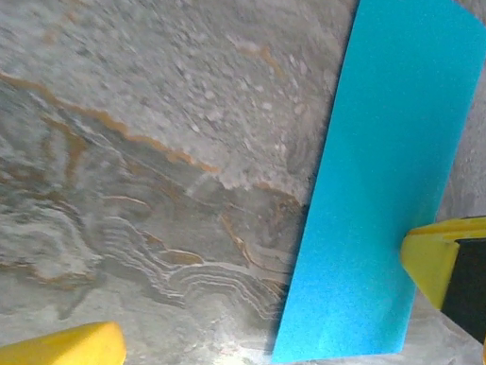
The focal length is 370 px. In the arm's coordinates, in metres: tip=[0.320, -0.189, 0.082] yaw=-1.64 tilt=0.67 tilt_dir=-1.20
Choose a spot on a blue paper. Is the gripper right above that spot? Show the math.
Blue paper: at (417, 49)
Spot straight below the gripper: (203, 268)
Error right in the picture: about 0.119 m
Error up in the picture: about 0.095 m
Picture right, in the arm's axes = (cos(yaw), sin(yaw)) = (cos(-1.64), sin(-1.64)) = (-0.069, -0.998)
Picture up, in the arm's axes = (-sin(yaw), cos(yaw)) = (0.998, -0.069)
Move = error right * picture right + error up * picture up = 0.119 * (-0.069, -0.998) + 0.095 * (0.998, -0.069) = (0.087, -0.125) m
Target = tip + move = (0.320, -0.189) + (0.087, -0.125) = (0.407, -0.314) m
Length of the move = sqrt(0.087^2 + (-0.125)^2) = 0.152 m
Lined up (within 0.02 m)? 0.152 >= 0.02, so no
